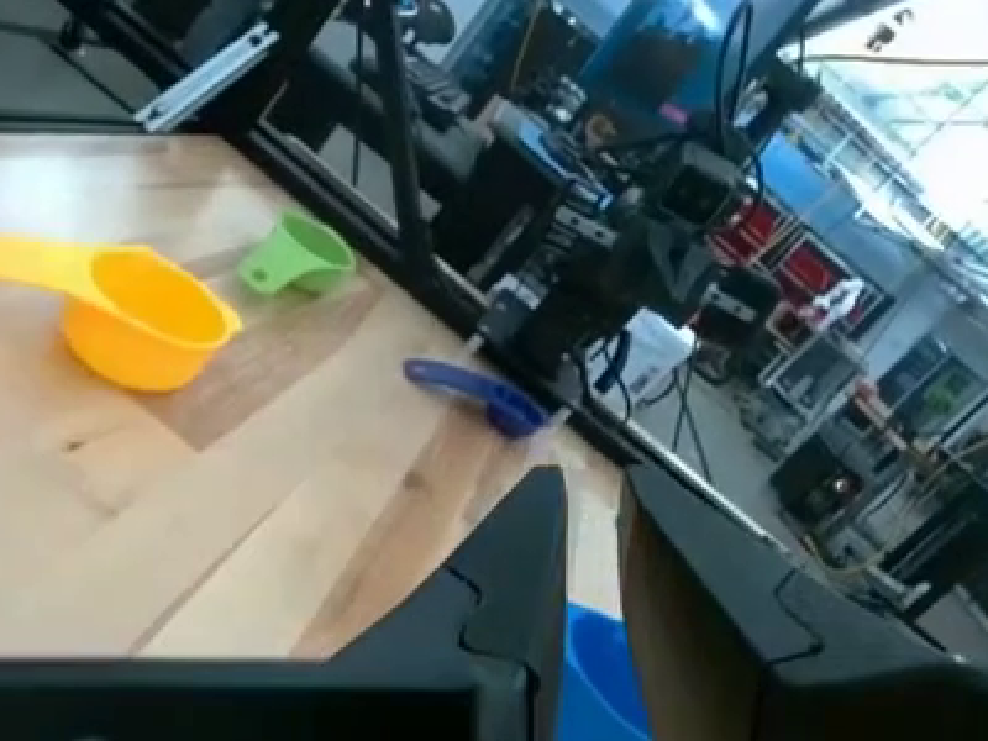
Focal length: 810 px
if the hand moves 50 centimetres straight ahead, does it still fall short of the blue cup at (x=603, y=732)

no

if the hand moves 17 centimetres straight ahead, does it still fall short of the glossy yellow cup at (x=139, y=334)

yes

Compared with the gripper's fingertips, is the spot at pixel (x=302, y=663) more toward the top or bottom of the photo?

bottom

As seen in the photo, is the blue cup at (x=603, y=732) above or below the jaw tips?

below

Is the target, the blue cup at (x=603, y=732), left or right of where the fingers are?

right

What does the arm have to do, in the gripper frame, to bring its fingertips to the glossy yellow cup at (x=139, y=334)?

left: 180 millimetres; down: 55 millimetres; forward: 240 millimetres

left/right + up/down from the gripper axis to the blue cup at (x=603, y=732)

right: 27 millimetres; down: 231 millimetres

